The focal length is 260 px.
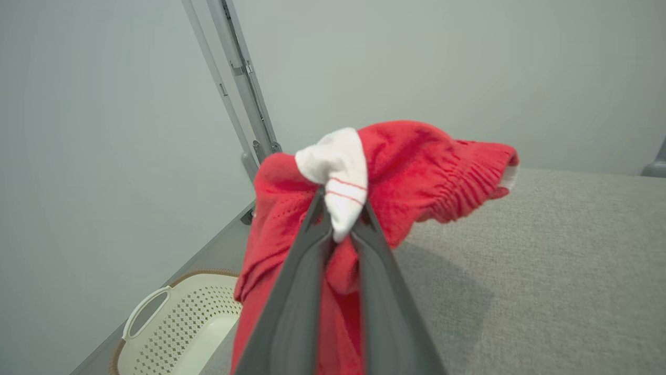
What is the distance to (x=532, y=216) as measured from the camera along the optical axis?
25.1 centimetres

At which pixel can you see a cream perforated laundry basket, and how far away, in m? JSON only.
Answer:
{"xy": [175, 325], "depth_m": 0.542}

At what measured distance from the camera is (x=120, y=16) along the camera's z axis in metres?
0.49

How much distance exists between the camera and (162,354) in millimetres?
498

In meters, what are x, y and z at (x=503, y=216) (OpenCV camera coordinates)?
(0.172, 0.030, 0.258)

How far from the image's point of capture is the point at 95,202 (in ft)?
1.66

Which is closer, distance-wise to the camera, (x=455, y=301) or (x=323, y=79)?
(x=455, y=301)

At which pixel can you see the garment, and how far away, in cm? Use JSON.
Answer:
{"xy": [415, 161], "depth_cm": 10.9}

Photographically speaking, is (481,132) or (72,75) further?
(481,132)

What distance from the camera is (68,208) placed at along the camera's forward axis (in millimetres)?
463

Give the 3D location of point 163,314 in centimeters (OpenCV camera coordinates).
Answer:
(-34.8, 26.1, 52.2)

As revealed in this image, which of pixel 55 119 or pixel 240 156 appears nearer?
pixel 55 119

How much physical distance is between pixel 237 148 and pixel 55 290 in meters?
0.53

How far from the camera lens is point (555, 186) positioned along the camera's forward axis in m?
0.28

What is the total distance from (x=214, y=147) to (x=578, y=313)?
792 mm

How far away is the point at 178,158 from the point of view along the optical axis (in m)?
0.65

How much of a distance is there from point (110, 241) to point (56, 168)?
0.599 ft

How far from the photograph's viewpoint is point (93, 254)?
51.4 centimetres

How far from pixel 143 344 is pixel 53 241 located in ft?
0.83
